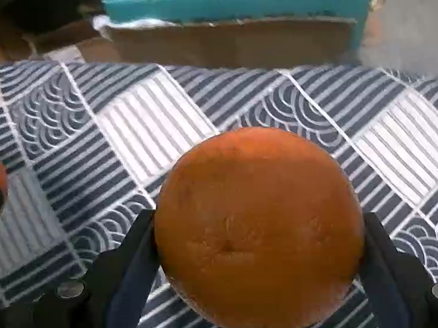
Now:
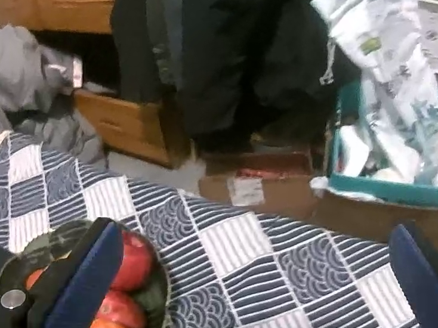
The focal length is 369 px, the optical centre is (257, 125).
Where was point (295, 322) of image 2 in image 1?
[22, 185]
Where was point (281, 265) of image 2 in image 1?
[11, 116]
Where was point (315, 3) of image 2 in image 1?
out of view
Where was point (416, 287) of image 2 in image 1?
on the gripper
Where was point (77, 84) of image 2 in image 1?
out of view
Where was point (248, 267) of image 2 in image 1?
out of view
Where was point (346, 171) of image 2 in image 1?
[133, 2]
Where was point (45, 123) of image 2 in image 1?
out of view
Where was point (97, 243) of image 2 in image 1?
on the gripper
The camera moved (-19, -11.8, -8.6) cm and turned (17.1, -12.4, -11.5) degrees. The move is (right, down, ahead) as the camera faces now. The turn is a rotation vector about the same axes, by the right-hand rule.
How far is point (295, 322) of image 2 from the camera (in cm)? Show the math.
Match in image 1: (22, 185)
Lens distortion: too large to triangulate
Estimated depth ≈ 35.8 cm
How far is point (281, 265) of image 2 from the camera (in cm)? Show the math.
Match in image 1: (11, 116)
Lens distortion: too large to triangulate
Estimated depth ≈ 40.7 cm
